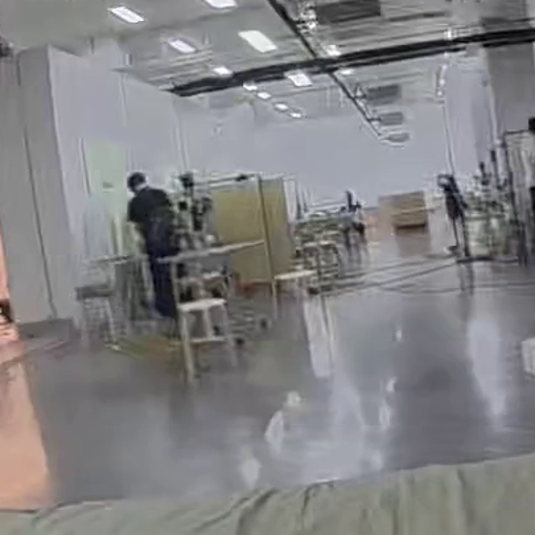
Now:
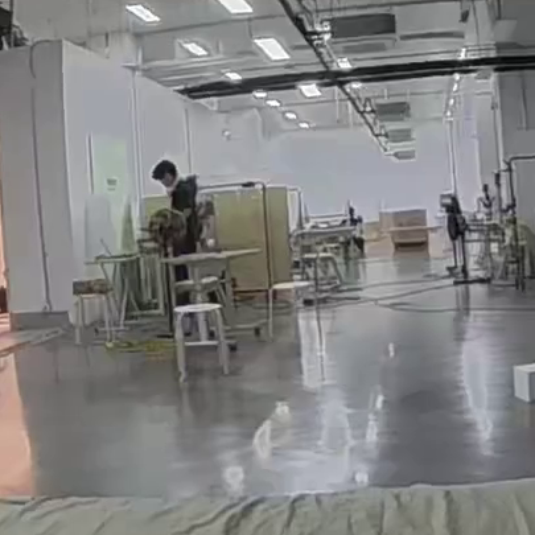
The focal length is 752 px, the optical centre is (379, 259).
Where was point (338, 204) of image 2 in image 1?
[336, 191]
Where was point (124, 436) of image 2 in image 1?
[138, 438]
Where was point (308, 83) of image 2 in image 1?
[297, 73]
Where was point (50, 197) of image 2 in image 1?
[47, 204]
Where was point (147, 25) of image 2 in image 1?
[131, 26]
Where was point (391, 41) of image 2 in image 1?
[377, 24]
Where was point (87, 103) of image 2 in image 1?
[77, 108]
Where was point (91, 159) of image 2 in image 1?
[85, 163]
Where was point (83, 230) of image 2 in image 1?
[82, 235]
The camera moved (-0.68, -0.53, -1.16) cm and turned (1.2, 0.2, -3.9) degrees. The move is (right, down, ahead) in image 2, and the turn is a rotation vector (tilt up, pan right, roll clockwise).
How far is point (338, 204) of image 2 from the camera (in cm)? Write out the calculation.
In image 1: (336, 191)
Lens distortion: small
Without the rotation = (336, 191) rotated by (-1.2, -0.2, 3.9) degrees = (338, 204)
Parallax in x = 338 − 338 = 0 px, too small to triangulate
Depth by eye ≈ 800.5 cm
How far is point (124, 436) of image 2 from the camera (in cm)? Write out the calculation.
In image 1: (138, 438)
Lens distortion: too large to triangulate
Depth by eye ≈ 350.0 cm
